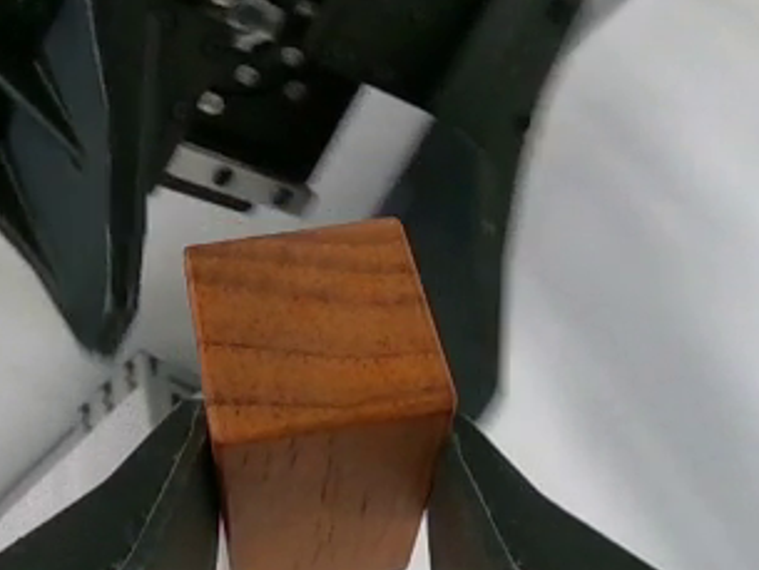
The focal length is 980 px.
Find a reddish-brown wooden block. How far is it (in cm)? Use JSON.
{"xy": [317, 397], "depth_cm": 11.5}
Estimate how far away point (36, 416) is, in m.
0.862
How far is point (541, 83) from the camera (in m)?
0.256
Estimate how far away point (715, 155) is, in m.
0.513
